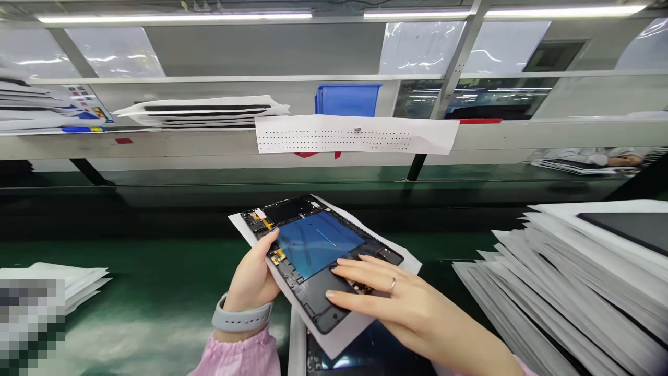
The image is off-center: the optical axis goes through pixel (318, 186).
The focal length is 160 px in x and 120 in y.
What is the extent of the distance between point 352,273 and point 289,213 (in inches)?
6.52

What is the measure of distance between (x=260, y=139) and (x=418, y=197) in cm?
116.8

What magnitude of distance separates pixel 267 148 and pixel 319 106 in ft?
1.451

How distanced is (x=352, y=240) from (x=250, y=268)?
6.00 inches

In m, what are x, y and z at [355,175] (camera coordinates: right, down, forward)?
(0.270, -0.108, 1.173)

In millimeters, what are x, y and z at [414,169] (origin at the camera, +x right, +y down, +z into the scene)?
(594, -142, 1000)

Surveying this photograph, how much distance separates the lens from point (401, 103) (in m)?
2.979

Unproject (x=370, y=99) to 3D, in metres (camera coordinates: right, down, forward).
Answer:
(0.174, -0.388, 0.541)

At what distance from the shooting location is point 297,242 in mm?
247

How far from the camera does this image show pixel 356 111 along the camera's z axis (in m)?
0.567

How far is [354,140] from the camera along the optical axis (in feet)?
0.808

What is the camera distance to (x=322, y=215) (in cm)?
31.5

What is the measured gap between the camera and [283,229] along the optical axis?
27.3 centimetres

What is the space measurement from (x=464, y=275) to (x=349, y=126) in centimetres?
53.0

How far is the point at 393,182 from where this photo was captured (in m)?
1.106

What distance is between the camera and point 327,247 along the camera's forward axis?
244mm

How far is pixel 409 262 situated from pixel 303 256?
161 millimetres

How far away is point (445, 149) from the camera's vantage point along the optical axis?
24.9cm
